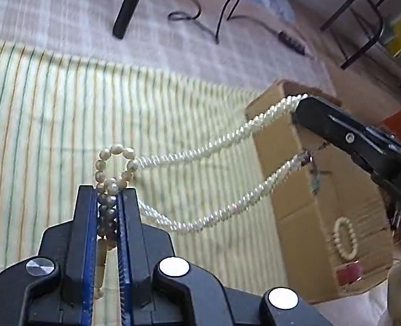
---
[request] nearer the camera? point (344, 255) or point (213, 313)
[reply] Between point (344, 255) and point (213, 313), the lens is nearest to point (213, 313).
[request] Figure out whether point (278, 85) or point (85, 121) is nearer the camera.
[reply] Between point (85, 121) and point (278, 85), the one closer to the camera is point (85, 121).
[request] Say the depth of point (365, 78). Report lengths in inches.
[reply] In this image, the depth of point (365, 78) is roughly 82.6 inches.
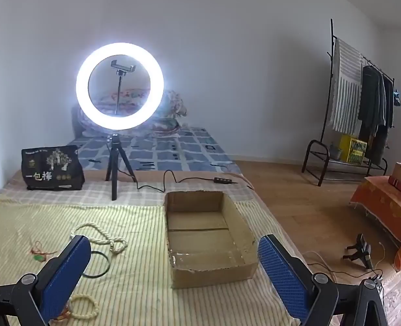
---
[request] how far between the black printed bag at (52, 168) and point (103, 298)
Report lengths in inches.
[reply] Point (103, 298) lies at a distance from the black printed bag at (52, 168) of about 19.0 inches.
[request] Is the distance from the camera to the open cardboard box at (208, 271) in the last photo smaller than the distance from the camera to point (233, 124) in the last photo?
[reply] Yes.
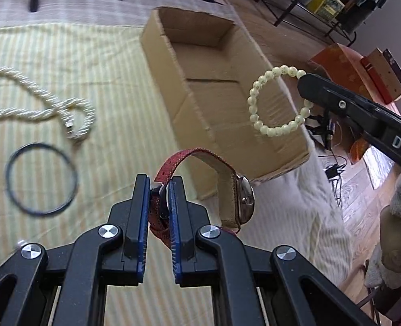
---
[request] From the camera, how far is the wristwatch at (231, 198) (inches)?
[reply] The distance from the camera to the wristwatch at (231, 198) is 5.7 inches.
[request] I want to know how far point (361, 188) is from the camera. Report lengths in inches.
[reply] The distance from the camera to point (361, 188) is 50.9 inches.
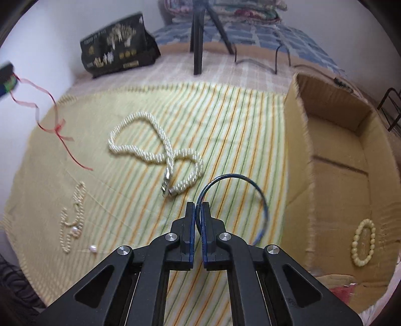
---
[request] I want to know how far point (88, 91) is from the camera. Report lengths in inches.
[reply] The range from the camera to point (88, 91) is 11.8 inches.
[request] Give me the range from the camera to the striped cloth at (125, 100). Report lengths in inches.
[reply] In camera coordinates, the striped cloth at (125, 100) has a depth of 9.4 inches.
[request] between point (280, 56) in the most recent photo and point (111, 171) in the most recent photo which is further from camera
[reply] Looking at point (280, 56) in the most recent photo and point (111, 171) in the most recent photo, the one further back is point (280, 56) in the most recent photo.
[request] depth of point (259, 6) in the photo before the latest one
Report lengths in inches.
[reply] From where the picture was taken, point (259, 6) in the photo before the latest one is about 65.6 inches away.
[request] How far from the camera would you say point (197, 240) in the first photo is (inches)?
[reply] Point (197, 240) in the first photo appears at a camera distance of 12.3 inches.
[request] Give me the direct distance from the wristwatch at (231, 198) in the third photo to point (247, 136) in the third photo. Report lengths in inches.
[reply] The wristwatch at (231, 198) in the third photo and point (247, 136) in the third photo are 8.6 inches apart.
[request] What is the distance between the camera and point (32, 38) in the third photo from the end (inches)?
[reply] Relative to the camera, point (32, 38) in the third photo from the end sits at a depth of 21.1 inches.
